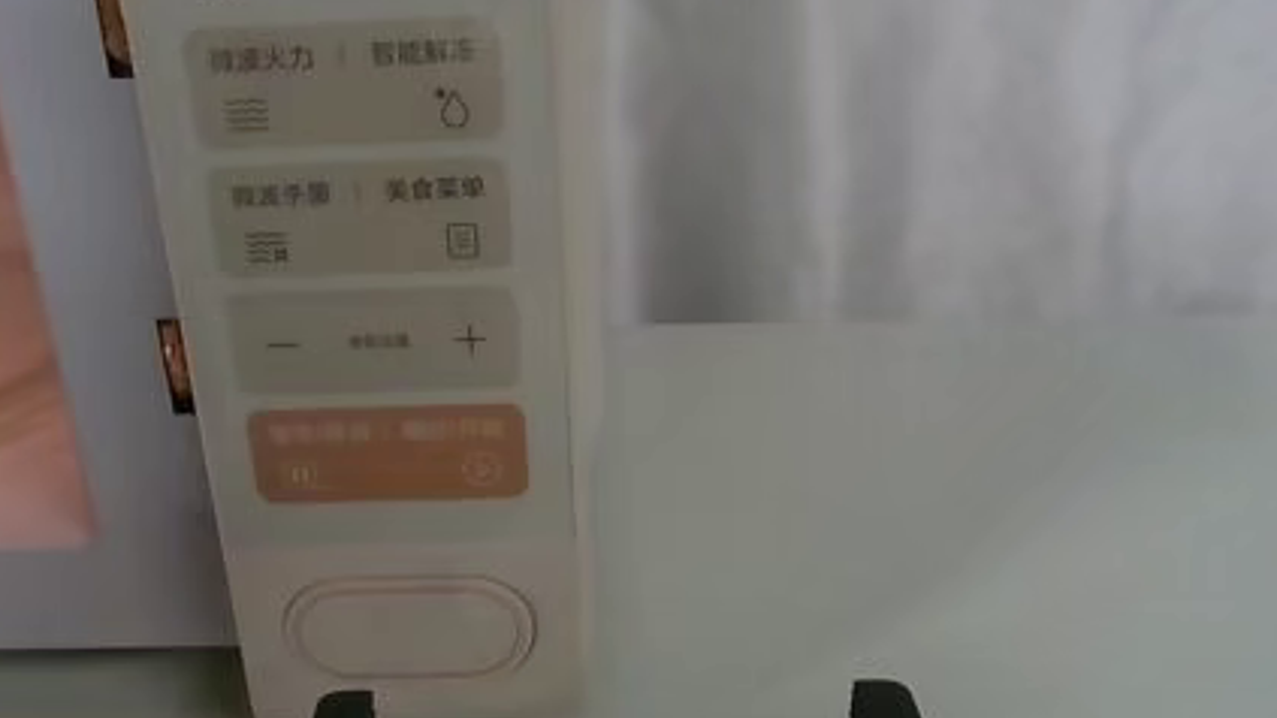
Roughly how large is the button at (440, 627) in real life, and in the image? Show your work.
True span ~ 5.6 cm
Edges: (288, 632), (532, 625)
Span in the image = sqrt((532 - 288)**2 + (632 - 625)**2) = 244 px
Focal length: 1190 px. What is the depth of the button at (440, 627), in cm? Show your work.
Distance from the camera = focal length * true span / span in the image = 1190 * 5.6 / 244 = 27.3 cm
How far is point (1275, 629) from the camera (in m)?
0.324
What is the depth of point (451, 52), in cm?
21.8
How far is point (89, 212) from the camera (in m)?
0.233
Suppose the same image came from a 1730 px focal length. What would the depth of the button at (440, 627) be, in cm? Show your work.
Distance from the camera = focal length * true span / span in the image = 1730 * 5.6 / 244 = 39.7 cm
